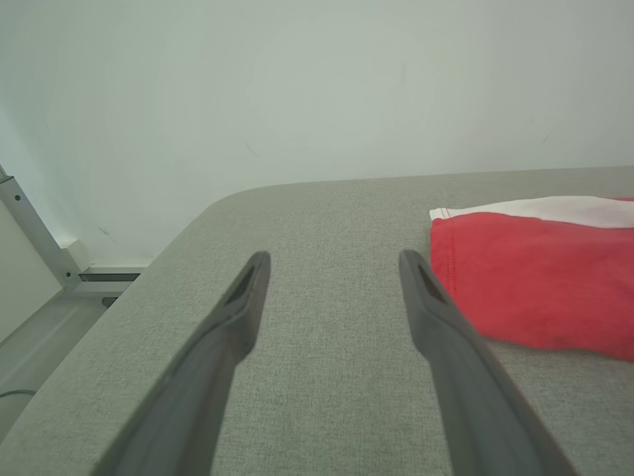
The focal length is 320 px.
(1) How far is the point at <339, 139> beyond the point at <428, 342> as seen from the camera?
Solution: 0.598m
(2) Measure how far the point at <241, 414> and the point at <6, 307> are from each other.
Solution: 0.897m
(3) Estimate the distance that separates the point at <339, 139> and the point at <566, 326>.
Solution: 0.562m
